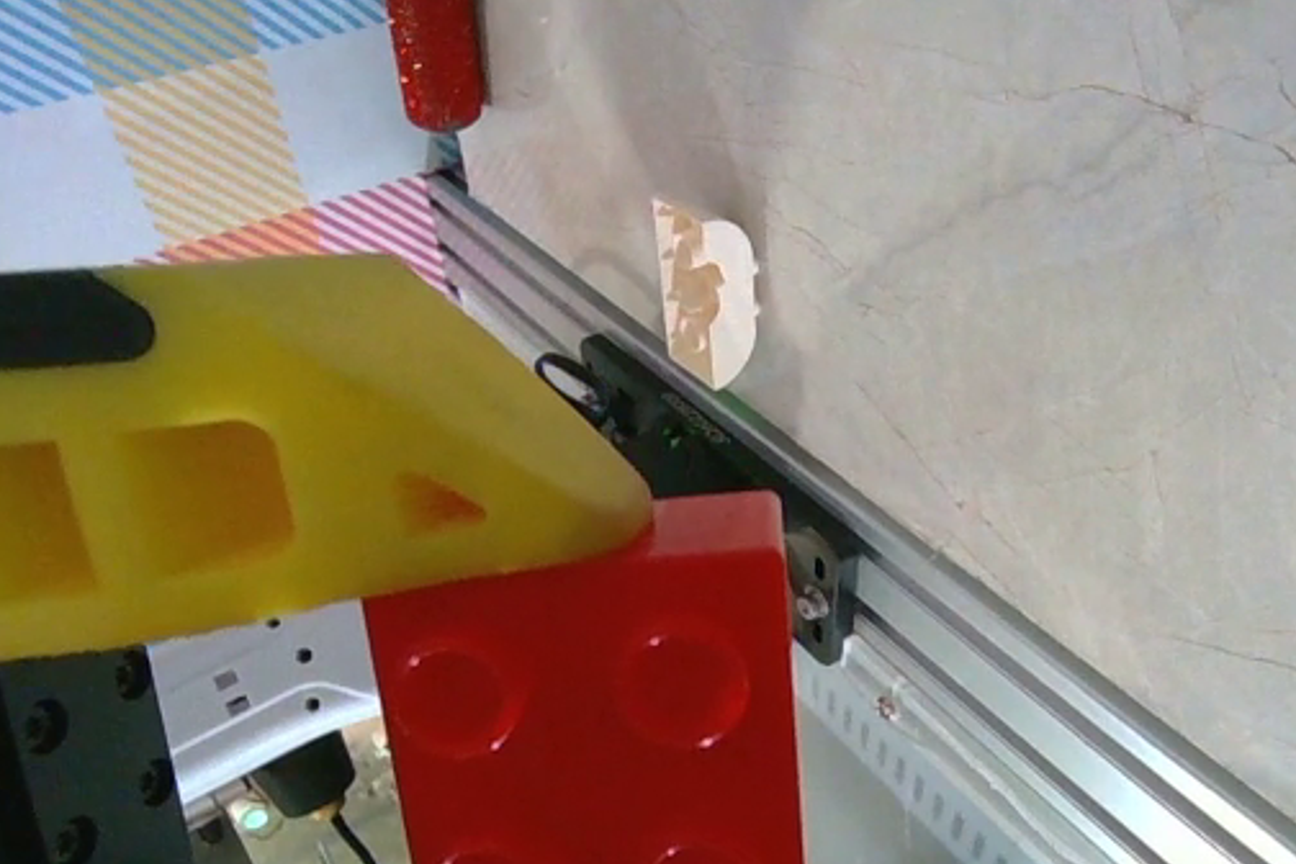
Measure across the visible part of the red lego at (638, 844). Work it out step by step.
True size ≈ 3.0 cm
Endpoints: (414, 857), (801, 835)
Apparent size = √((801 - 414)² + (857 - 835)²) = 388 px
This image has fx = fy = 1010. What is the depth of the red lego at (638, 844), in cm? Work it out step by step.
Depth = focal length × true size / apparent size = 1010 × 3.0 / 388 = 7.8 cm
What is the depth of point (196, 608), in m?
0.07
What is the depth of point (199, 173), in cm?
55.9
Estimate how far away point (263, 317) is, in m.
0.07
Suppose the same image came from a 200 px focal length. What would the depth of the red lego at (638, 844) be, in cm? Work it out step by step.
Depth = focal length × true size / apparent size = 200 × 3.0 / 388 = 1.5 cm
